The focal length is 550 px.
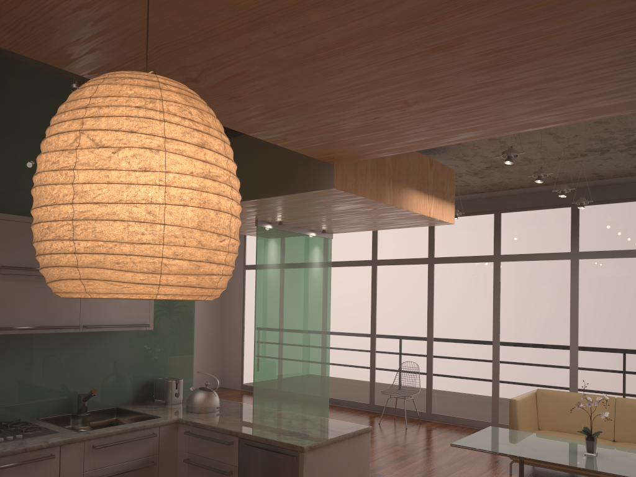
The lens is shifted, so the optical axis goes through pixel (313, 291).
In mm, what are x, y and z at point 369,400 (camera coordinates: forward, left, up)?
(9028, -908, -1798)

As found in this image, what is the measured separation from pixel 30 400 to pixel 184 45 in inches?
112

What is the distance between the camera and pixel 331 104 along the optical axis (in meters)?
2.85

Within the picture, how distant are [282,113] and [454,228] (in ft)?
18.6

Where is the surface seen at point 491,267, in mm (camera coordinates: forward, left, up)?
(7820, -2533, 348)

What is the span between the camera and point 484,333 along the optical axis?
7.85 m

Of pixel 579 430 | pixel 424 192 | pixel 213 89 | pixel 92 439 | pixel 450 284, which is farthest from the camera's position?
pixel 450 284

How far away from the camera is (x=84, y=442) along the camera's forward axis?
11.4 feet

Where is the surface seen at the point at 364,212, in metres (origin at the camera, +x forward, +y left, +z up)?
(5.15, -0.48, 0.74)

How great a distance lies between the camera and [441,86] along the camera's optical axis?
2586 millimetres

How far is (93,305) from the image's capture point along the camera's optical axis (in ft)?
12.6

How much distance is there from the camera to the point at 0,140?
3.73 meters

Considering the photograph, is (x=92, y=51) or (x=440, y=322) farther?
(x=440, y=322)

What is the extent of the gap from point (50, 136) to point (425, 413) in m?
8.00

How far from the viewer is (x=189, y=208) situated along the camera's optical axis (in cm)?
99

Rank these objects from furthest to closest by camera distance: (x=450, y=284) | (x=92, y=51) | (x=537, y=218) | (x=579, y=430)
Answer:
(x=450, y=284)
(x=537, y=218)
(x=579, y=430)
(x=92, y=51)

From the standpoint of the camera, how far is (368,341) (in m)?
9.07

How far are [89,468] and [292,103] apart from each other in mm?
2564

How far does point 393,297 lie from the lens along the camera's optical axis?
28.9 ft

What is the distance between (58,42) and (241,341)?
29.3 ft

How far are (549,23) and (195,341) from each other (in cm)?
952

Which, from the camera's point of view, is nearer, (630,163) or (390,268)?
(630,163)

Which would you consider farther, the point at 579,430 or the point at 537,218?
the point at 537,218
